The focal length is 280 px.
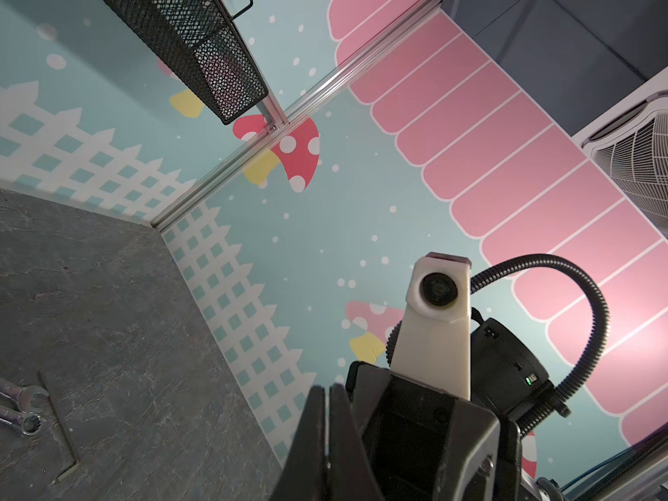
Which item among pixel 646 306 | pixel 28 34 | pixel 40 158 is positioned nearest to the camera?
pixel 28 34

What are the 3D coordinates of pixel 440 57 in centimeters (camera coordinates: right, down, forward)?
(27.2, -46.3, 71.3)

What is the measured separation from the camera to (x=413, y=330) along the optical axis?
7.03 inches

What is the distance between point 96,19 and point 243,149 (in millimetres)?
391

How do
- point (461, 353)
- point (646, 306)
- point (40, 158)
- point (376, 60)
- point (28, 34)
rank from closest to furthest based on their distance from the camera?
point (461, 353) → point (28, 34) → point (40, 158) → point (646, 306) → point (376, 60)

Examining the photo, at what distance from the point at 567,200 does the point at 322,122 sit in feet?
1.963

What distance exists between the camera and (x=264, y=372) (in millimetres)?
695

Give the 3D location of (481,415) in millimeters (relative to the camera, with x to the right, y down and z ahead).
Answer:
(71, 75, 141)

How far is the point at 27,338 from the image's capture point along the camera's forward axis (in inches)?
13.16

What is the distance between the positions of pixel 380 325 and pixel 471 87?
58.7 cm

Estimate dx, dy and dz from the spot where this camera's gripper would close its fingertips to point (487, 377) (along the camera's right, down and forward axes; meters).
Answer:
(0.123, 0.044, 0.130)

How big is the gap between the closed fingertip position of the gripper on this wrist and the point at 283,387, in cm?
65.5

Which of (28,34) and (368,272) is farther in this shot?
(368,272)

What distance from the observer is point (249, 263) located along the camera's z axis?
2.405ft

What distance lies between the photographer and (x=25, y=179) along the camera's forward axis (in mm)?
464

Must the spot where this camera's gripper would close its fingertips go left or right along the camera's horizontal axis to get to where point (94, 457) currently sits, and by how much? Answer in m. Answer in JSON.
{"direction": "left", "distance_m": 0.282}

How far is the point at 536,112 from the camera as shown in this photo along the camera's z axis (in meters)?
0.663

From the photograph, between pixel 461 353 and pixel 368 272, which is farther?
pixel 368 272

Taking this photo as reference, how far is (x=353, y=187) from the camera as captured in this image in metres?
0.712

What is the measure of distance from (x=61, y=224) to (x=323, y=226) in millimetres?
511

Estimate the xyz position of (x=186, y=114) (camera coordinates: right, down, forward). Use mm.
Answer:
(-309, -266, 566)

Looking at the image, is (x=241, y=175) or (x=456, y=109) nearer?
(x=456, y=109)

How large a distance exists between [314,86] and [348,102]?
0.327 ft

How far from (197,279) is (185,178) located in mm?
251

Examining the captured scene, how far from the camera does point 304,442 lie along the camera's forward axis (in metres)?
0.069

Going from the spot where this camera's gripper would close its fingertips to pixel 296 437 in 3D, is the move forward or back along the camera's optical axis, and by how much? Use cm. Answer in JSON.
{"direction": "back", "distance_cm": 2.5}

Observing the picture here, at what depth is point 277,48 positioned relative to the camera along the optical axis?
573 millimetres
